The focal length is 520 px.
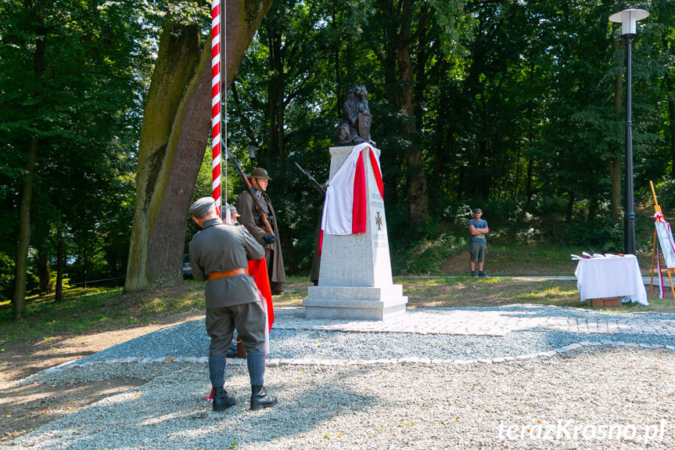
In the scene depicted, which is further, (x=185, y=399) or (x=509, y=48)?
(x=509, y=48)

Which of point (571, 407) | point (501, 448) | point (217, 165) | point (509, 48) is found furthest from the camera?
point (509, 48)

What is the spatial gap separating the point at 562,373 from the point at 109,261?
3138 cm

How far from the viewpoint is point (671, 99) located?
22078 millimetres

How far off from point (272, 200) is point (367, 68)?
698 centimetres

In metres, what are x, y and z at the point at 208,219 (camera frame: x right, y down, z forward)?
(-1.16, -0.05, 4.72)

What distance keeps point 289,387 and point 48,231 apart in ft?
45.0

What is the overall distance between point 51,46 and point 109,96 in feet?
8.65

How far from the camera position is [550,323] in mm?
7344

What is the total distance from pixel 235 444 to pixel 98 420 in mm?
1489

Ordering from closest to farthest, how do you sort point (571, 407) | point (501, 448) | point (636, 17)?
point (501, 448) → point (571, 407) → point (636, 17)

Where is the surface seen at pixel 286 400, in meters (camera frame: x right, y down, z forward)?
(-0.45, 1.57, 4.68)

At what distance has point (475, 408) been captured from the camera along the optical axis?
426 cm

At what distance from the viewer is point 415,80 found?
23859 millimetres

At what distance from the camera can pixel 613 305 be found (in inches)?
380

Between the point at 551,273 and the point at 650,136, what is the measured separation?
6517 millimetres

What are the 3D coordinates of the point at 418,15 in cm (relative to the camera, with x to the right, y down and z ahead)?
(333, -866, 2162)

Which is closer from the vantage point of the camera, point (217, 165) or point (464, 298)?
point (217, 165)

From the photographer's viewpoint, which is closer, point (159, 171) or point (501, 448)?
point (501, 448)

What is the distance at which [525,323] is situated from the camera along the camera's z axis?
7.38 m

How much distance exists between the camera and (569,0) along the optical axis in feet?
68.0

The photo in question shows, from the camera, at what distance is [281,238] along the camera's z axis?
23.6 metres

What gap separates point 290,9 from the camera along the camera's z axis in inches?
781
